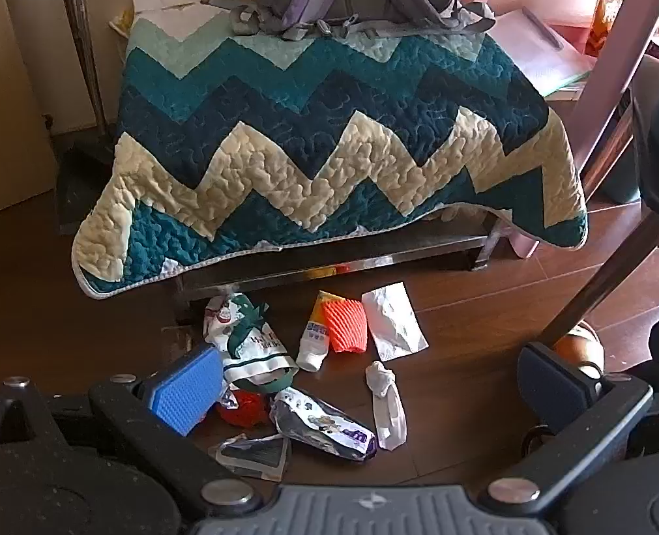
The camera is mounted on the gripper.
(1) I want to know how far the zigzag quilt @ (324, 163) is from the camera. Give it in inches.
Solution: 22.6 inches from the camera.
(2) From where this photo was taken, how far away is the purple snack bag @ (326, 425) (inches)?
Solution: The depth is 27.9 inches.
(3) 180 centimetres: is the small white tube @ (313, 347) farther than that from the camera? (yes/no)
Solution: no
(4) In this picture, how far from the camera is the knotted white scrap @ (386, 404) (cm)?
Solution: 76.3 centimetres, roughly.
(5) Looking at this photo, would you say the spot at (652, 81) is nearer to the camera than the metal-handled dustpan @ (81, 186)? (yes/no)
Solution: yes
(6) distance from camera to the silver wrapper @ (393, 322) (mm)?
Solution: Roughly 838 millimetres from the viewpoint.
